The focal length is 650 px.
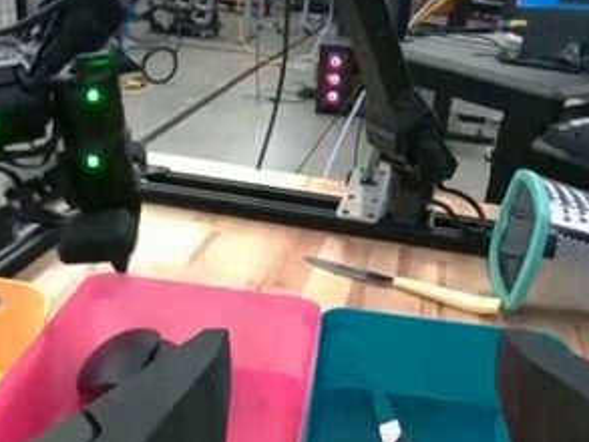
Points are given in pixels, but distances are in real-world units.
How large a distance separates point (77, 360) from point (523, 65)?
0.918 m

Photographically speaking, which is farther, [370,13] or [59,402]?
[370,13]

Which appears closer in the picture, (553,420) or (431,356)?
(553,420)

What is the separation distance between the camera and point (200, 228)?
76.7cm

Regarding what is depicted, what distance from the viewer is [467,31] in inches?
52.62

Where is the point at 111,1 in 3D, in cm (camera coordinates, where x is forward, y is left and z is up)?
(51.7, 14.3, 17.2)

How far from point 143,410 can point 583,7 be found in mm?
1132

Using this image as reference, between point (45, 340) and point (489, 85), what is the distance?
83.5 centimetres

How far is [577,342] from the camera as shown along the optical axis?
0.596 meters

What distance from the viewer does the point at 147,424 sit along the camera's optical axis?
0.231 ft

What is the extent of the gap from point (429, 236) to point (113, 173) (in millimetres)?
390

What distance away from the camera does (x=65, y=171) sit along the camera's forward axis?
0.538m

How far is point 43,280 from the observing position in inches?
24.94

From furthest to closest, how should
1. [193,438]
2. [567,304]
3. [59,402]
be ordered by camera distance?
[567,304] → [59,402] → [193,438]

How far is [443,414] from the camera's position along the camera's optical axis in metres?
0.489

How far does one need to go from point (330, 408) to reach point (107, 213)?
24.0 centimetres

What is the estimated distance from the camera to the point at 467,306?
0.652m

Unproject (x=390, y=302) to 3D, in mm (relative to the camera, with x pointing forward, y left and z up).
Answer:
(661, -99, -84)

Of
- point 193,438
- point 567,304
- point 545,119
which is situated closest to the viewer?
point 193,438

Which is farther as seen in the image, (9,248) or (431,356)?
(9,248)

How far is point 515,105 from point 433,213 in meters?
0.341

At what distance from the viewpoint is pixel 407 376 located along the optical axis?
0.503 meters

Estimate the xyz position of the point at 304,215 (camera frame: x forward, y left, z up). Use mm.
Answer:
(791, -13, 5)
